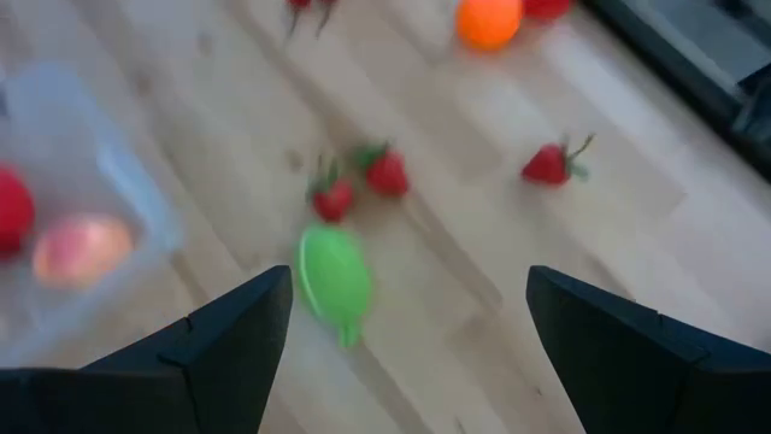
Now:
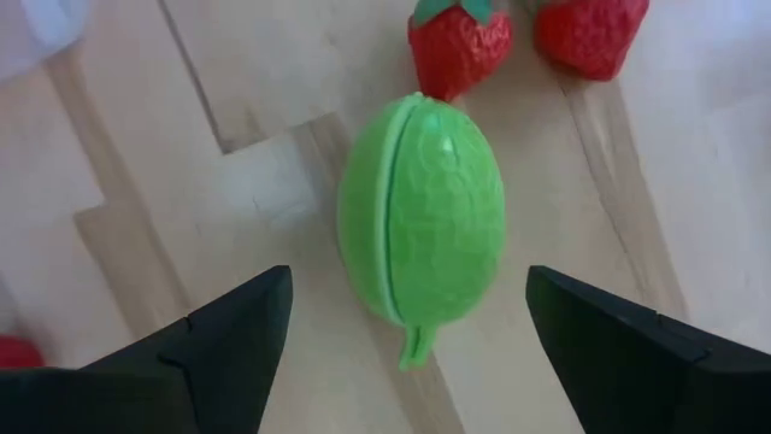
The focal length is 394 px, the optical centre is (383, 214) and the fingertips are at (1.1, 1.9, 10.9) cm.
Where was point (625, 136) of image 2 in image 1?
[430, 214]
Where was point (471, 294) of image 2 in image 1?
[360, 306]
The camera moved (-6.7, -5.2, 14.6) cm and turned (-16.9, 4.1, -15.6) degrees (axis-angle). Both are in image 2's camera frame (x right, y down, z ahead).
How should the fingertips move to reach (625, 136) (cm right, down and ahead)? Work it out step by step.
In image 1: (430, 214)
Lens distortion: small
Without the rotation = (430, 214) rotated by (16.9, -4.1, 15.6) degrees = (417, 106)
Disparity in x = 417 - 625 = -208 px
Pixels from centre = 417 - 383 = 34 px
Depth = (focal length * move right - pixels from centre * move ahead) / disparity = (394 * (-6.7) - 34 * 14.6) / (-208) = (-2639.8 - 496.4) / (-208) = -3136.2 / (-208) = 15.1 cm
Right of the camera = (x - centre x) * depth / focal length = (625 - 383) * 15.1 / 394 = 9.3 cm
Down from the camera = (y - centre y) * depth / focal length = (136 - 214) * 15.1 / 394 = -3.0 cm
From the fingertips = (right, down, depth) - fingertips = (9.3, -3.0, 15.1) - (1.1, 1.9, 10.9) = (8.2, -4.9, 4.2) cm
Between the fingers? no
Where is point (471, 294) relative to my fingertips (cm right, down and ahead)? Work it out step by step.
In image 1: (360, 306)
Lens distortion: small
Without the rotation = (360, 306) rotated by (16.9, -4.1, 15.6) degrees = (325, 177)
Disparity in x = 325 - 471 = -146 px
Pixels from centre = 325 - 383 = -58 px
Depth = (focal length * move right - pixels from centre * move ahead) / disparity = (394 * (-6.7) - (-58) * 14.6) / (-146) = (-2639.8 - (-846.8)) / (-146) = -1793 / (-146) = 12.3 cm
Right of the camera = (x - centre x) * depth / focal length = (471 - 383) * 12.3 / 394 = 2.7 cm
Down from the camera = (y - centre y) * depth / focal length = (294 - 214) * 12.3 / 394 = 2.5 cm
From the fingertips = (right, down, depth) - fingertips = (2.7, 2.5, 12.3) - (1.1, 1.9, 10.9) = (1.6, 0.6, 1.4) cm
Between the fingers? maybe
